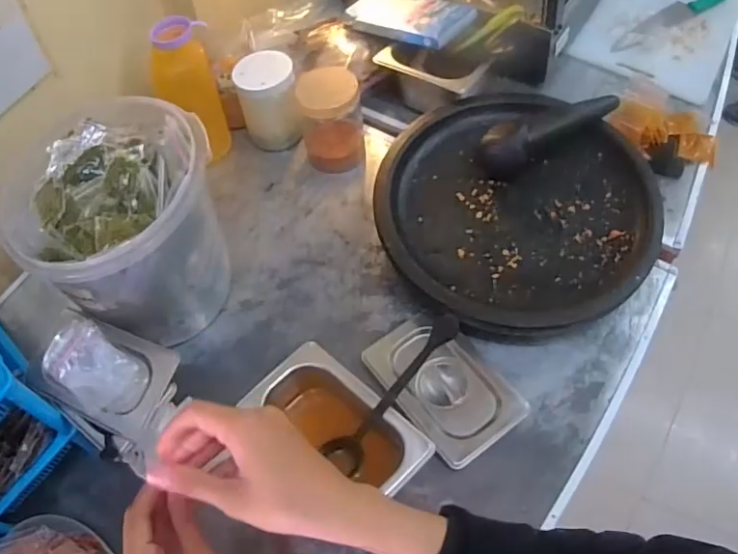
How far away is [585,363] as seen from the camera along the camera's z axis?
681 millimetres

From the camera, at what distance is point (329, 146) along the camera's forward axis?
0.84m

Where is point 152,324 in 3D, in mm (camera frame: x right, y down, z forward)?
(-263, 64, 696)

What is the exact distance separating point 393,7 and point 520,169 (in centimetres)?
34.4

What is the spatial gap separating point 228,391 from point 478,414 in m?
0.30

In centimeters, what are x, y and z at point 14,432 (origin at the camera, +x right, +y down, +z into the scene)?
(-40.0, 19.7, 58.6)

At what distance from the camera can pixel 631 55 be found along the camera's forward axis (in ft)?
3.11

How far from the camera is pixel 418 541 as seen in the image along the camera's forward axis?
35.2cm

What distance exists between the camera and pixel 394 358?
69.2 cm

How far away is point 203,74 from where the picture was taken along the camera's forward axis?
2.545 feet

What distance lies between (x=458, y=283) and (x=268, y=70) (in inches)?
16.02

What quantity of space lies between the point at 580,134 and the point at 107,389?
697 millimetres

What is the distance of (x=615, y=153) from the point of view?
76.7 cm

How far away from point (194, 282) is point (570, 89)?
68.3 cm

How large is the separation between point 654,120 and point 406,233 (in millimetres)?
418

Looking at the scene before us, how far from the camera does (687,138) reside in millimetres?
821

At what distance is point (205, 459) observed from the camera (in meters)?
0.40

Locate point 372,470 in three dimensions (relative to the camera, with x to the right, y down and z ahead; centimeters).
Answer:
(0.5, 20.4, 60.3)
